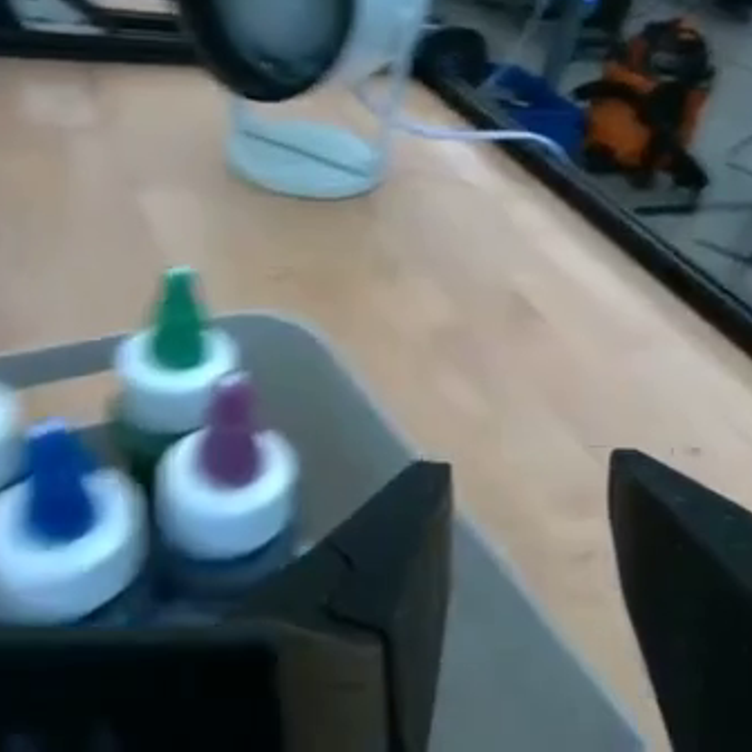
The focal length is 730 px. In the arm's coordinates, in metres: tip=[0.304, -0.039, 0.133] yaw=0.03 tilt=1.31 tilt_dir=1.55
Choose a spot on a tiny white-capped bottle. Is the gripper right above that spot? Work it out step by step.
Tiny white-capped bottle: pixel (227, 475)
Spot straight below the gripper: below the picture
Gap right in the picture ≈ -0.053 m
Gap up in the picture ≈ 0.033 m
Picture right, in the arm's axes = (cos(yaw), sin(yaw)) = (cos(0.03), sin(0.03)) = (1.000, 0.030)
Picture up, in the arm's axes = (-sin(yaw), cos(yaw)) = (-0.030, 1.000)
Move = gap right × picture right + gap up × picture up = -0.053 × (1.000, 0.030) + 0.033 × (-0.030, 1.000) = (-0.054, 0.031) m
New position = tip + move = (0.304, -0.039) + (-0.054, 0.031) = (0.250, -0.008) m
Length of the move = √((-0.054)² + 0.031²) = 0.062 m
Lined up (within 0.02 m)? 0.062 ≥ 0.02, so no
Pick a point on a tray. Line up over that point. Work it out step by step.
Tray: pixel (527, 703)
Spot straight below the gripper: below the picture
Gap right in the picture ≈ 0.022 m
Gap up in the picture ≈ 0.012 m
Picture right, in the arm's axes = (cos(yaw), sin(yaw)) = (cos(0.03), sin(0.03)) = (1.000, 0.030)
Picture up, in the arm's axes = (-sin(yaw), cos(yaw)) = (-0.030, 1.000)
Move = gap right × picture right + gap up × picture up = 0.022 × (1.000, 0.030) + 0.012 × (-0.030, 1.000) = (0.022, 0.013) m
New position = tip + move = (0.304, -0.039) + (0.022, 0.013) = (0.326, -0.026) m
Length of the move = √(0.022² + 0.013²) = 0.026 m
Lined up to begin with (within 0.02 m)? 0.026 ≥ 0.02, so no
